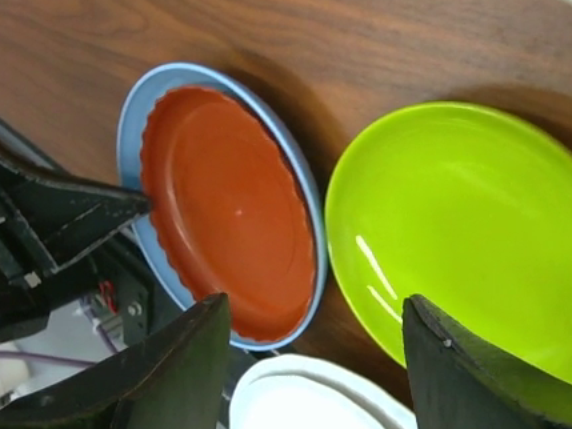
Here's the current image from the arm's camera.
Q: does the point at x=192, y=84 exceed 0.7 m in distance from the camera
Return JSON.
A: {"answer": false}
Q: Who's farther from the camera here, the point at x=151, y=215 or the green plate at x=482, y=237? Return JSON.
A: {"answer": "point at x=151, y=215"}
